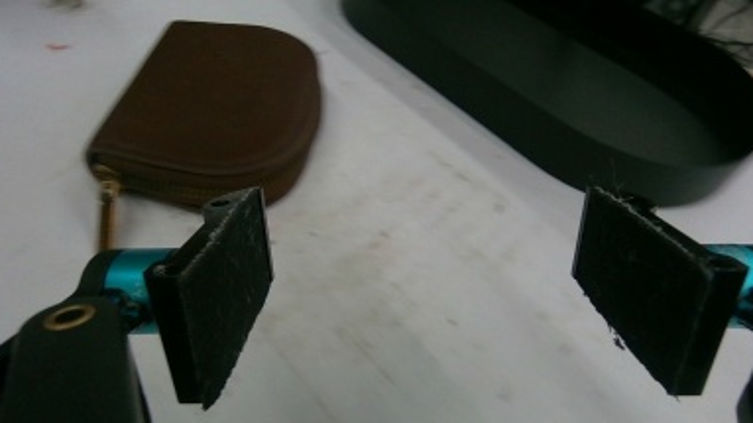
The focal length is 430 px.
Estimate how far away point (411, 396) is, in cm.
14.7
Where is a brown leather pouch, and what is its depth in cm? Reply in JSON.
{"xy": [205, 134], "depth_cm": 17.4}
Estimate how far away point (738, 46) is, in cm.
162.7
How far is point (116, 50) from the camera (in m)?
0.248
